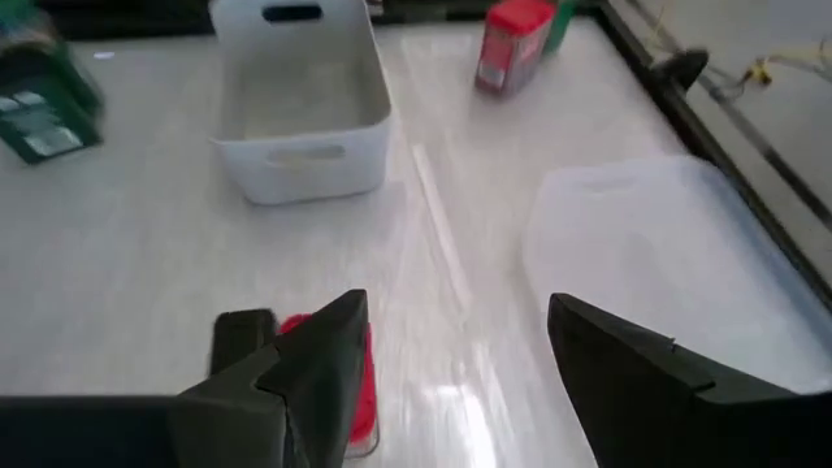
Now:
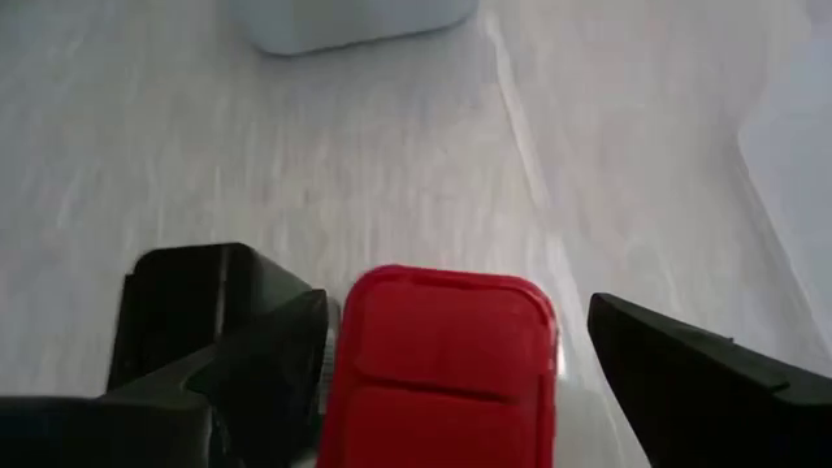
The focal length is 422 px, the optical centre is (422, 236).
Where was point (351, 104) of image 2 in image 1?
[309, 236]
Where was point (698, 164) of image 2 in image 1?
[504, 270]
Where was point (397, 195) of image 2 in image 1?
[336, 290]
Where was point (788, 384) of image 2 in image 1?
on the gripper
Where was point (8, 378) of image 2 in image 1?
hidden
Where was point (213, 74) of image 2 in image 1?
[220, 216]
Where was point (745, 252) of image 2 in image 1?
[526, 317]
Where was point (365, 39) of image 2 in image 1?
[318, 198]
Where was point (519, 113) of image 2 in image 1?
[408, 242]
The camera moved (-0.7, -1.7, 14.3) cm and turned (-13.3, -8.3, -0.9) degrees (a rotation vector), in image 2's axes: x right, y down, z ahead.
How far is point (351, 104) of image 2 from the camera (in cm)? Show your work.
Same point in image 1: (309, 236)
Lens distortion: small
Corrected for the turn = (309, 236) rotated by (13.3, 8.3, 0.9) degrees = (371, 136)
Shift in y = 136 − 104 = 32 px
Pixels from centre = 136 − 236 = -100 px
Depth = (focal length × move down − pixels from centre × move ahead) / shift = (422 × (-1.7) − (-100) × 14.3) / 32 = (-717.4 − (-1430)) / 32 = 712.6 / 32 = 22.3 cm
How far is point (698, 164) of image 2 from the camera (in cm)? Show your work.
Same point in image 1: (504, 270)
Lens distortion: small
Corrected for the turn = (504, 270) rotated by (13.3, 8.3, 0.9) degrees = (571, 173)
Shift in x = 571 − 698 = -127 px
Pixels from centre = 571 − 422 = 149 px
Depth = (focal length × move right − pixels from centre × move ahead) / shift = (422 × (-0.7) − 149 × 14.3) / (-127) = (-295.4 − 2130.7) / (-127) = -2426.1 / (-127) = 19.1 cm
